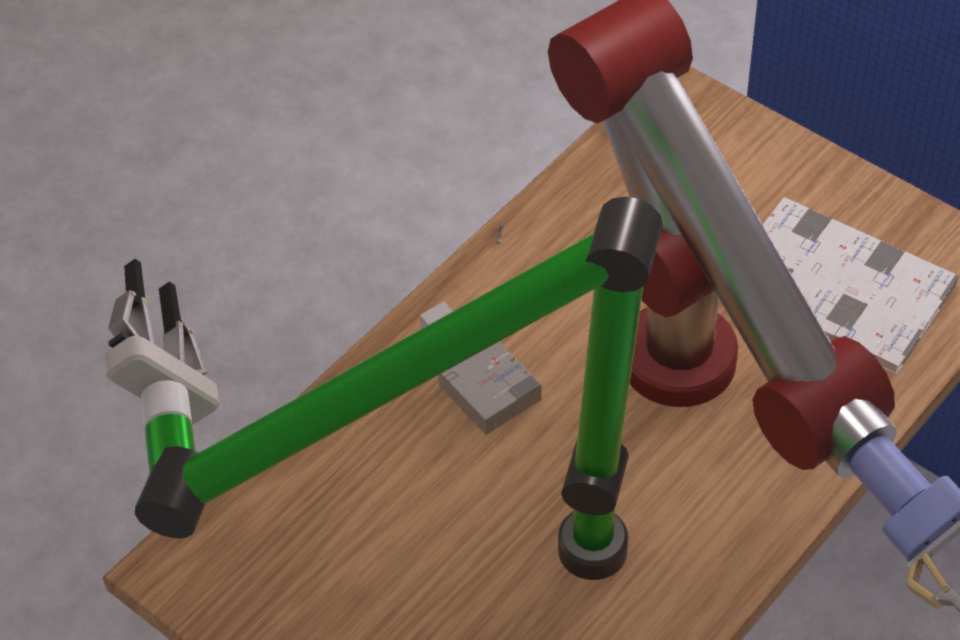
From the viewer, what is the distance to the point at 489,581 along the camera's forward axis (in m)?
2.018

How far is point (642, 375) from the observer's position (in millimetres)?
2132

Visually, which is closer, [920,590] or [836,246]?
[920,590]

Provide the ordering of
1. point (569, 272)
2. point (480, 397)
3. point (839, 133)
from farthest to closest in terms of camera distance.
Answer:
point (839, 133), point (480, 397), point (569, 272)

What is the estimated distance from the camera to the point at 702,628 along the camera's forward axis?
1.977 metres

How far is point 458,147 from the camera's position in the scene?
352.8 centimetres

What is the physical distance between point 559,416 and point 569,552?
0.643 feet

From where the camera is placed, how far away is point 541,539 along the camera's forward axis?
204.7 cm

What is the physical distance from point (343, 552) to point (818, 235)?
0.667 meters

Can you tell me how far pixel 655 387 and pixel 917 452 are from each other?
3.486 ft

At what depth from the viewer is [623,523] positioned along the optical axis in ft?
6.622

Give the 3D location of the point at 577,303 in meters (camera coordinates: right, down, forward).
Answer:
(0.110, -0.019, 2.240)

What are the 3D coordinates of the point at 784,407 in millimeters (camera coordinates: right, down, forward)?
(302, 87, 1967)

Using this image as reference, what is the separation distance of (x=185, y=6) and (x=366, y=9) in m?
0.346

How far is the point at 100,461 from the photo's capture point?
3126mm

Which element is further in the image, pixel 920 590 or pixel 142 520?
pixel 920 590

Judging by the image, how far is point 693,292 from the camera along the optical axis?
1997mm
